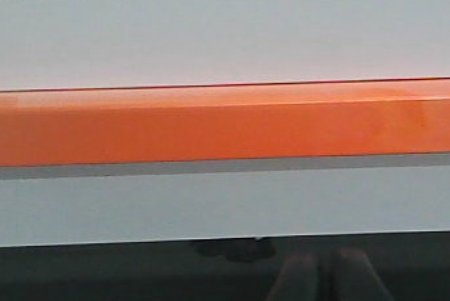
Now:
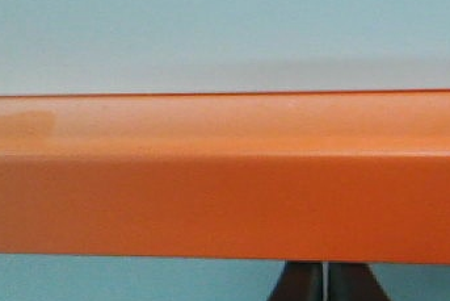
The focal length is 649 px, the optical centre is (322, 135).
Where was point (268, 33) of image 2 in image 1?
[137, 40]
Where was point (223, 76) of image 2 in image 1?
[112, 66]
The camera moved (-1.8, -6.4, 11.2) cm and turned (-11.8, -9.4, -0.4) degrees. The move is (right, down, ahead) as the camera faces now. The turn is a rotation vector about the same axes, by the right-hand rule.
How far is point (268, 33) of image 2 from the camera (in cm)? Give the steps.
Match in image 1: (137, 40)
Lens distortion: small
With the camera's turn undone = (137, 40) rotated by (11.8, 9.4, 0.4) degrees = (243, -98)
Parallax in y = -98 − 33 = -131 px
Pixels from centre = -98 − 135 = -233 px
Depth = (focal length × move down − pixels from centre × move ahead) ÷ parallax = (649 × (-6.4) − (-233) × 11.2) ÷ (-131) = (-4153.6 − (-2609.6)) ÷ (-131) = -1544 ÷ (-131) = 11.8 cm
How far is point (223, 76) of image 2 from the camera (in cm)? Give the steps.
Match in image 1: (112, 66)
Lens distortion: small
With the camera's turn undone = (112, 66) rotated by (11.8, 9.4, 0.4) degrees = (219, -70)
Parallax in y = -70 − 76 = -146 px
Pixels from centre = -70 − 135 = -205 px
Depth = (focal length × move down − pixels from centre × move ahead) ÷ parallax = (649 × (-6.4) − (-205) × 11.2) ÷ (-146) = (-4153.6 − (-2296)) ÷ (-146) = -1857.6 ÷ (-146) = 12.7 cm
